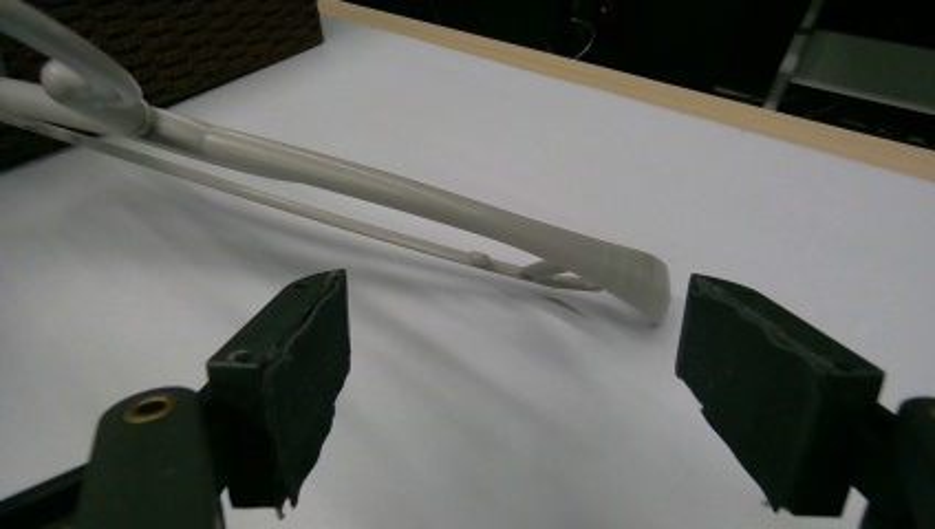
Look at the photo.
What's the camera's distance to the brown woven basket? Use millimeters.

~396 mm.

